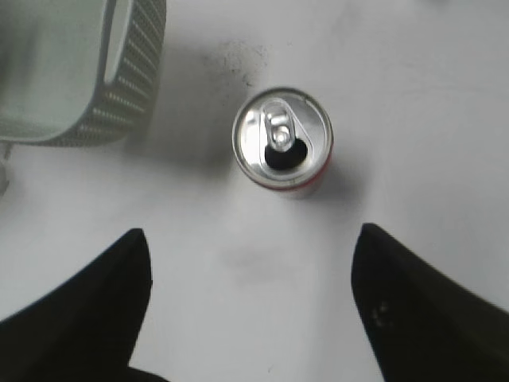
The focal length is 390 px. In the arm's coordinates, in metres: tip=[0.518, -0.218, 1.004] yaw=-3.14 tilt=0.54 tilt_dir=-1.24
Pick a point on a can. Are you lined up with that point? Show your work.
Can: at (281, 137)
Going straight down, the gripper lands at: (295, 226)
Gap right in the image: about 0.003 m
Gap up in the image: about 0.051 m
Image right, in the arm's axes = (cos(yaw), sin(yaw)) = (cos(-3.14), sin(-3.14)) = (-1.000, -0.002)
Image up, in the arm's axes = (-sin(yaw), cos(yaw)) = (0.002, -1.000)
Move = gap right * image right + gap up * image up = 0.003 * (-1.000, -0.002) + 0.051 * (0.002, -1.000) = (-0.003, -0.051) m
Goal = tip + move = (0.518, -0.218) + (-0.003, -0.051) = (0.515, -0.269) m
Length of the move = sqrt((-0.003)^2 + (-0.051)^2) = 0.051 m
Lined up (within 0.02 m)? 0.051 >= 0.02, so no
